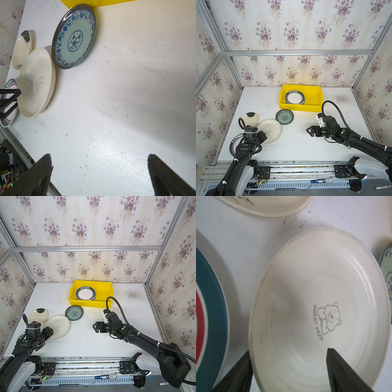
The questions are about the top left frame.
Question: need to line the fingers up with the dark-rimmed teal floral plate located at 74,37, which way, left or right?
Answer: Left.

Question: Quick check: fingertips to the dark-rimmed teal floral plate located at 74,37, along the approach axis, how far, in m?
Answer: 0.257 m.

